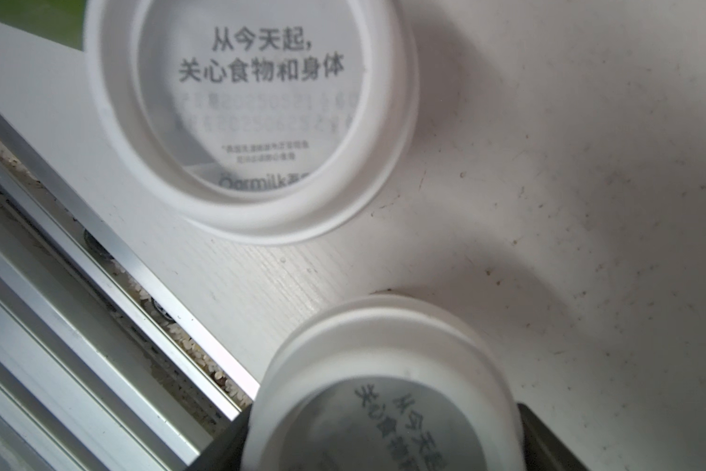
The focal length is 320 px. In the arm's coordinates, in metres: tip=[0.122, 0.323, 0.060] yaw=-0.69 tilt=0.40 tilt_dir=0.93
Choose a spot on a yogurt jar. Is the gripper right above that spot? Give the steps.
Yogurt jar: pixel (255, 79)
Spot straight below the gripper: (386, 349)
Gap right in the picture ≈ -0.030 m
Gap up in the picture ≈ 0.085 m
Picture right, in the arm's axes = (cos(yaw), sin(yaw)) = (cos(-0.69), sin(-0.69)) = (0.771, -0.637)
Picture up, in the arm's axes = (-sin(yaw), cos(yaw)) = (0.637, 0.771)
Move = gap right · picture right + gap up · picture up = -0.030 · (0.771, -0.637) + 0.085 · (0.637, 0.771) = (0.031, 0.085) m
Target = tip + move = (0.122, 0.323) + (0.031, 0.085) = (0.153, 0.408) m
Length of the move = √(0.031² + 0.085²) = 0.090 m
Lined up (within 0.02 m)? 0.090 ≥ 0.02, so no
